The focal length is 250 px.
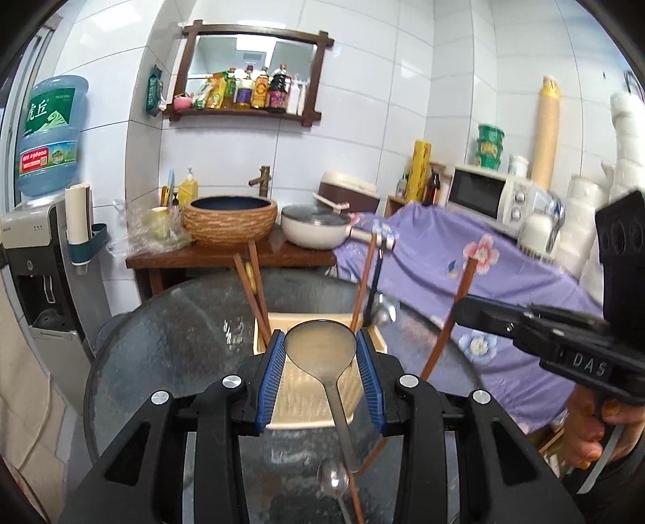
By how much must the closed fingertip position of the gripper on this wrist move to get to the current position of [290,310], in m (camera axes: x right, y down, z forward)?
(-0.075, 0.059, 0.450)

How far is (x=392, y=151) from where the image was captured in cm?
129.8

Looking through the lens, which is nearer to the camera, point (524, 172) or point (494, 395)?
point (494, 395)

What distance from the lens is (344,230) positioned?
92.9 centimetres

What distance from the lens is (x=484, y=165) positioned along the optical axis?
905 mm

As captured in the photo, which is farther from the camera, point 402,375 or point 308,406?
point 308,406

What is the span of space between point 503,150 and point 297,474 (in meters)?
1.596

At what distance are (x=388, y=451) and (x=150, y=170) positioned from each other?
125.0cm

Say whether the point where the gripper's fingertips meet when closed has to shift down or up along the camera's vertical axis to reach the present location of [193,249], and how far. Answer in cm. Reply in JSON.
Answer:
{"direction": "up", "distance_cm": 11.5}

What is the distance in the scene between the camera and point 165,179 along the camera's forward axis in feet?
3.217

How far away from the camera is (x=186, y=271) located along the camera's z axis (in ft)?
2.920

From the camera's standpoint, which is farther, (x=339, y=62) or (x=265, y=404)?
(x=339, y=62)

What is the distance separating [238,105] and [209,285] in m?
0.828

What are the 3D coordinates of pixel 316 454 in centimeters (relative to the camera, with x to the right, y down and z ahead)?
(-0.7, 24.6, 26.7)

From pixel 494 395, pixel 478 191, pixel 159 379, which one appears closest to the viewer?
pixel 159 379

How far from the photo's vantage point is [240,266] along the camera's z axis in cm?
25.4

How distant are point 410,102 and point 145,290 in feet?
5.632

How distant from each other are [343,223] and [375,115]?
76.3 cm

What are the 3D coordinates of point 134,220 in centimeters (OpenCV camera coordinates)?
(-66.8, -18.0, 68.2)

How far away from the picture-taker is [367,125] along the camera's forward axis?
3.889ft

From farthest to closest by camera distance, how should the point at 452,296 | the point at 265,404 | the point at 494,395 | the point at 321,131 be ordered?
1. the point at 321,131
2. the point at 452,296
3. the point at 494,395
4. the point at 265,404

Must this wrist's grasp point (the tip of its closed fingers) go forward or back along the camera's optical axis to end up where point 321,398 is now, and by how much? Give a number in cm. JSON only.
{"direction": "forward", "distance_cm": 14.2}

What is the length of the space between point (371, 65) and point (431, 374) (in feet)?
4.871

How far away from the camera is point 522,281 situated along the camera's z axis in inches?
24.80

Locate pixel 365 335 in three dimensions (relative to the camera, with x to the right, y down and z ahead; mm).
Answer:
(20, 30, 111)

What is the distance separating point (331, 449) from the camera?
0.277 m

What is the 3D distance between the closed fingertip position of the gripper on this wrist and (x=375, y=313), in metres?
0.183
